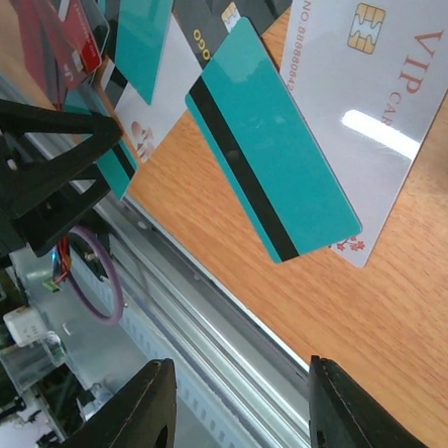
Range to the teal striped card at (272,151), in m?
approximately 0.153 metres
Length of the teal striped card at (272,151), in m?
approximately 0.086 metres
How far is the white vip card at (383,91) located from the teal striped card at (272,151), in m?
approximately 0.050 metres
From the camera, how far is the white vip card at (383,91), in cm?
approximately 11.2 centimetres
